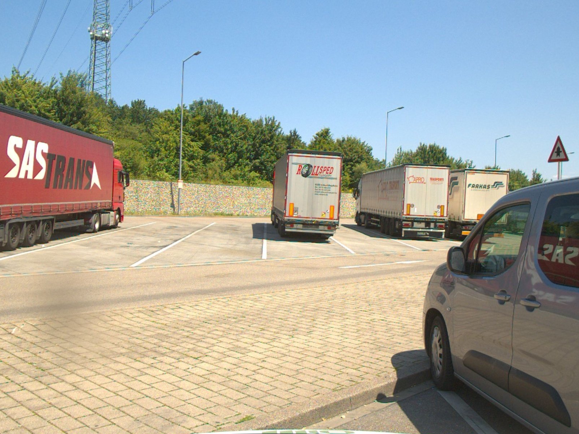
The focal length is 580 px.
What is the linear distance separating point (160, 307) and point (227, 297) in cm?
131

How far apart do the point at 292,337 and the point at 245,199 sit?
157 feet

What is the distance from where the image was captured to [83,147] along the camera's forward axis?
23.3 meters

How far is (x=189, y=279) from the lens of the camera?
12872mm

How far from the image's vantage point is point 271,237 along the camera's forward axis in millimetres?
28434

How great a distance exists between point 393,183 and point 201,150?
77.4ft

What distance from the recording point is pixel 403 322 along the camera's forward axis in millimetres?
7724

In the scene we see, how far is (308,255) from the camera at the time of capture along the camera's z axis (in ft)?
68.8

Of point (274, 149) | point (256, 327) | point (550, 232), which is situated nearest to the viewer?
point (550, 232)

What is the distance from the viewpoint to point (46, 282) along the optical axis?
11.8 meters

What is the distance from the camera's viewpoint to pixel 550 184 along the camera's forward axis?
379 centimetres

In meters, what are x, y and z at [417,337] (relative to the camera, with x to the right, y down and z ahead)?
(1.48, 1.34, 6.84)

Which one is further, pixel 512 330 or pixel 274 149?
pixel 274 149

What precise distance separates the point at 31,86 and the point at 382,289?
135 ft

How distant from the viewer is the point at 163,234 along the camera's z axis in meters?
26.9

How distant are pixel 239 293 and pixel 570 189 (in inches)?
296

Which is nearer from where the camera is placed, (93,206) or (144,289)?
(144,289)

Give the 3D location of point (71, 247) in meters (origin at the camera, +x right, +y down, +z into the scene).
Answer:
(-7.35, 0.97, 19.52)

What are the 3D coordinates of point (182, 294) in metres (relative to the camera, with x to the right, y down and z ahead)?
(-1.85, 1.29, 10.09)

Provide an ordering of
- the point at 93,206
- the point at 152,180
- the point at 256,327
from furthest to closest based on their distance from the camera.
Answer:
the point at 152,180, the point at 93,206, the point at 256,327

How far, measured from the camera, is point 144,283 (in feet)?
39.5

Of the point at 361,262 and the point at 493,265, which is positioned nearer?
the point at 493,265

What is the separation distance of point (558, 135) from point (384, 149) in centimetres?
5302
